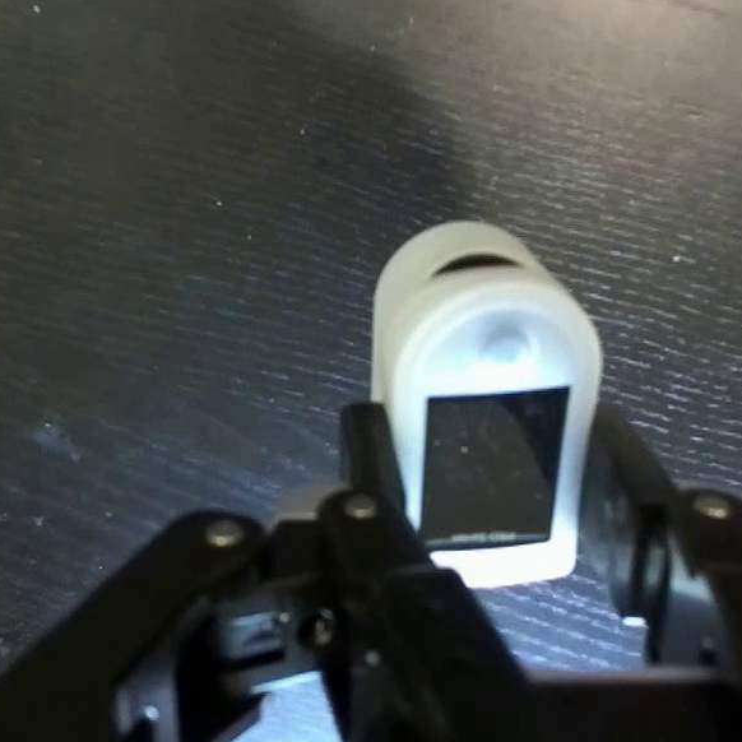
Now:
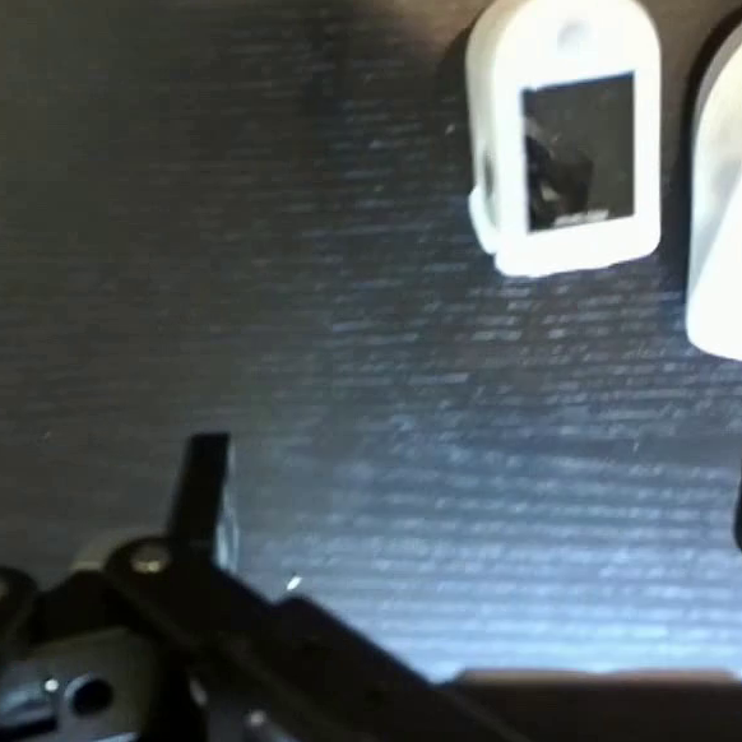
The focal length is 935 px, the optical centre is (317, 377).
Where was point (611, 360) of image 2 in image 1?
[729, 473]
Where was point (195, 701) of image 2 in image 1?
on the gripper
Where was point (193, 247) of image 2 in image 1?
hidden
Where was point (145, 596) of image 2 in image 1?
on the gripper
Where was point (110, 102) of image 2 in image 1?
[432, 164]
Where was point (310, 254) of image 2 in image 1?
hidden
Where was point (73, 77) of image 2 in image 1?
[412, 137]
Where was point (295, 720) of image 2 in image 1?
on the gripper
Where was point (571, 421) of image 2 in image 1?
hidden
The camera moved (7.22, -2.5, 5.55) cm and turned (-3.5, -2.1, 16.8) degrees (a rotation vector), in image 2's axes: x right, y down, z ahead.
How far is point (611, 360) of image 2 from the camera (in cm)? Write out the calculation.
In image 1: (729, 473)
Lens distortion: small
With the camera's turn undone = (729, 473) rotated by (3.5, 2.1, -16.8) degrees = (772, 287)
Shift in x = 772 - 611 = 161 px
Pixels from centre = 772 - 317 = 455 px
Depth = (focal length × move right - pixels from centre × move ahead) / shift = (935 × 7.22 - 455 × 5.55) / 161 = (6750.7 - 2525.25) / 161 = 4225.45 / 161 = 26.2 cm
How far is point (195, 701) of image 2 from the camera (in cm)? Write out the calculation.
In image 1: it moves with the camera, so can't triangulate
Depth by eye ≈ 10.1 cm
